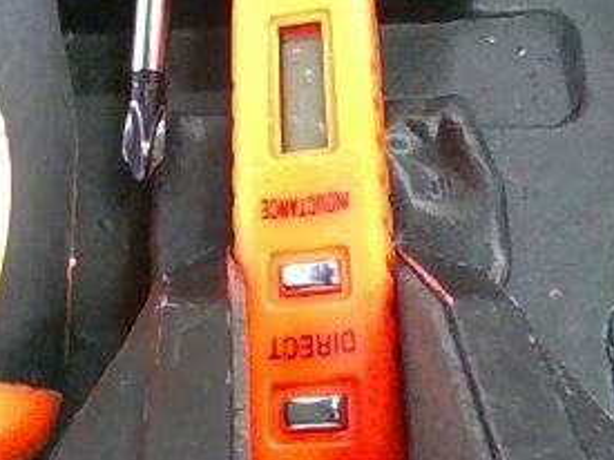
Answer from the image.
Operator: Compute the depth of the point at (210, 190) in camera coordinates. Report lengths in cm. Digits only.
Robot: 11.3
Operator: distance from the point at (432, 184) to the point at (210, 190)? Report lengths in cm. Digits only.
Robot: 2.8
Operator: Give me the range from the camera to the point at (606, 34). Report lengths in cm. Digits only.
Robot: 12.8
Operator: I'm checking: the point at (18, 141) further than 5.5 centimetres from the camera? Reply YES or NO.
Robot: YES
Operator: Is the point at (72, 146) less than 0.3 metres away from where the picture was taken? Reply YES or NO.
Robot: YES
